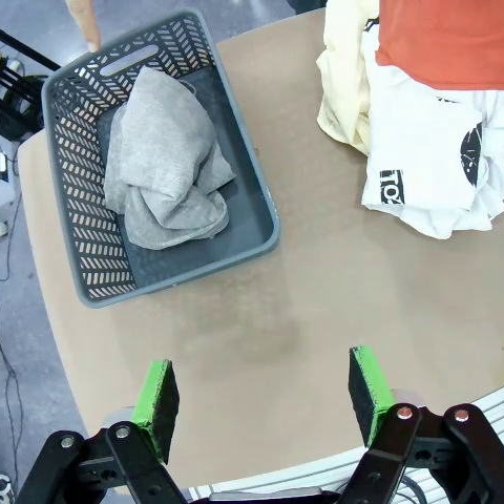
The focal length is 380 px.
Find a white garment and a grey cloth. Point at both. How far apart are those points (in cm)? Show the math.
White garment: pixel (434, 179), depth ≈ 37.3 cm
Grey cloth: pixel (168, 168), depth ≈ 38.5 cm
Gap across the image ≈ 28.5 cm
Depth gap = 38.5 − 37.3 = 1.2 cm
Straight-line distance = √(gap across the image² + depth gap²) = √(28.5² + 1.2²) = 28.5 cm
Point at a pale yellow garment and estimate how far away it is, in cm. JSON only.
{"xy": [345, 102], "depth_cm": 41.9}
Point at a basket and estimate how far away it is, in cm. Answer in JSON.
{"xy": [112, 270], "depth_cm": 45.3}
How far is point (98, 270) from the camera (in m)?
0.419
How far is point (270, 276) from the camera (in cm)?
46.8
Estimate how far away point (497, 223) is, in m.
0.420
